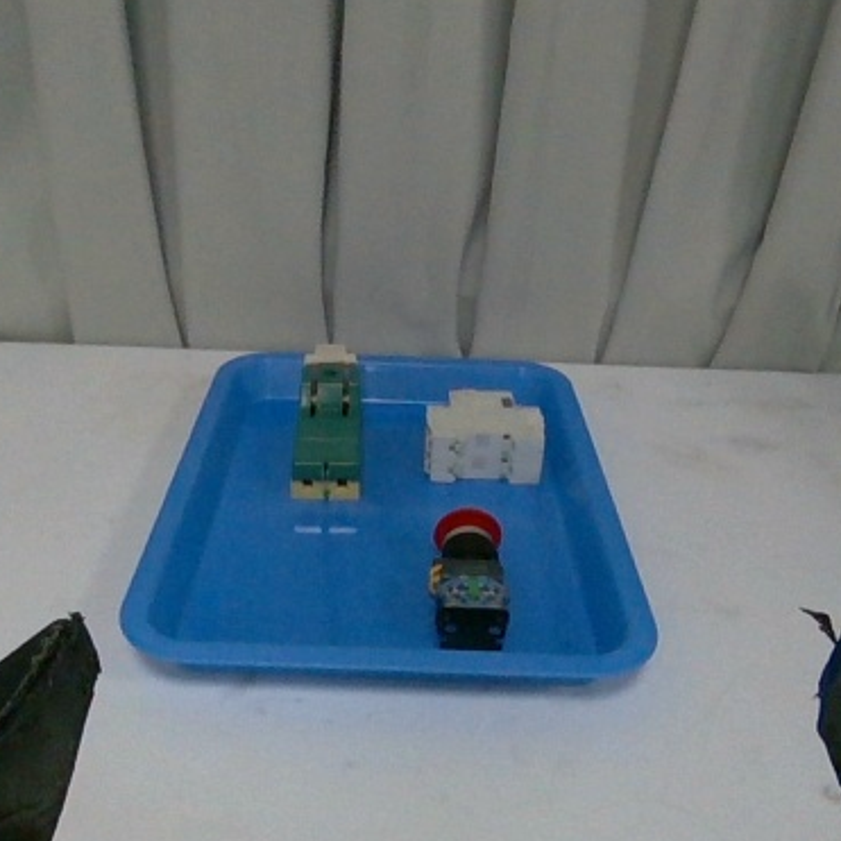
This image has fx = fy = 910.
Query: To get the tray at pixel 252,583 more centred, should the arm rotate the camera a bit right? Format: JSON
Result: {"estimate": "no"}
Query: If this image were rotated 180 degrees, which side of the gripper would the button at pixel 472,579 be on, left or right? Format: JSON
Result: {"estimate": "left"}
